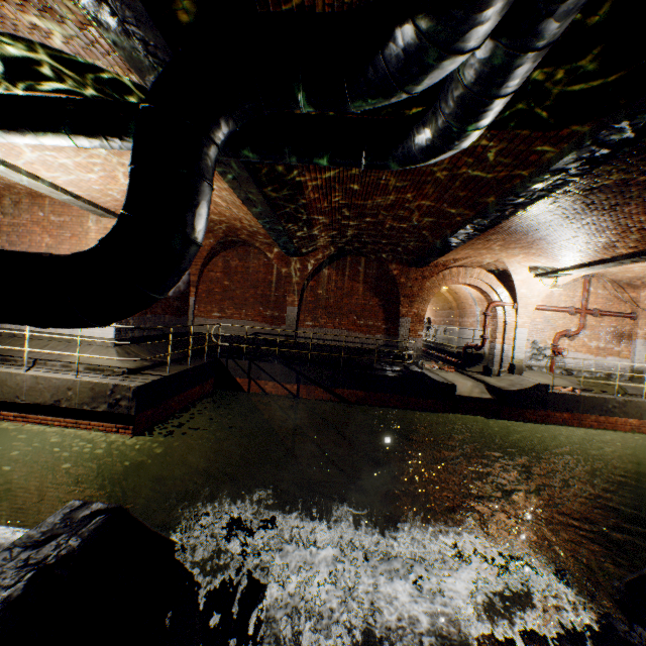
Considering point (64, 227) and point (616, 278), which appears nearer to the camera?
point (64, 227)

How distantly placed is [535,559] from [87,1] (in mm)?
15248

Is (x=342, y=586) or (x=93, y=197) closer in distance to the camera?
(x=342, y=586)

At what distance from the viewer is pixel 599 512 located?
468 inches

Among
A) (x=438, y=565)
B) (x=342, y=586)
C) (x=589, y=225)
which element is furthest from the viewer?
(x=438, y=565)

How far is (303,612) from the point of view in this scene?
26.3 feet

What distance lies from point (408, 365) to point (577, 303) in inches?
317

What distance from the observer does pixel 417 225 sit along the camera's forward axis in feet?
28.2

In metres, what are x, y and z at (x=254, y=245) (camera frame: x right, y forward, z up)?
(-2.85, 13.51, 3.23)

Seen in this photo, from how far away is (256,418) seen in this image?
12438 millimetres

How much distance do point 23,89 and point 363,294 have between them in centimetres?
1172

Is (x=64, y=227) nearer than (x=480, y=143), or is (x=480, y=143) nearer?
(x=480, y=143)

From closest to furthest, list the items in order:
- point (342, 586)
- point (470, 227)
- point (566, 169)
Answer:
point (342, 586)
point (566, 169)
point (470, 227)

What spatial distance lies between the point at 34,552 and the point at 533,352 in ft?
53.7

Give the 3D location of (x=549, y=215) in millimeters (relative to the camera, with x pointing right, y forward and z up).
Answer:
(5078, 7238, 2409)

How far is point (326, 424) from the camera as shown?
12.3 meters

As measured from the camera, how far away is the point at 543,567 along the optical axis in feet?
32.6

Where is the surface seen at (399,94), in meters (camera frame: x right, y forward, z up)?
(0.57, 2.40, 1.70)

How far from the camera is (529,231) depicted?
28.4 feet

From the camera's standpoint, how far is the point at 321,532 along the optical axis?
34.5ft

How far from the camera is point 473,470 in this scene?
1231cm

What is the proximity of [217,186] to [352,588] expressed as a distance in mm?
10819

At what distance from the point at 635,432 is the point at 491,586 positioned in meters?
7.97
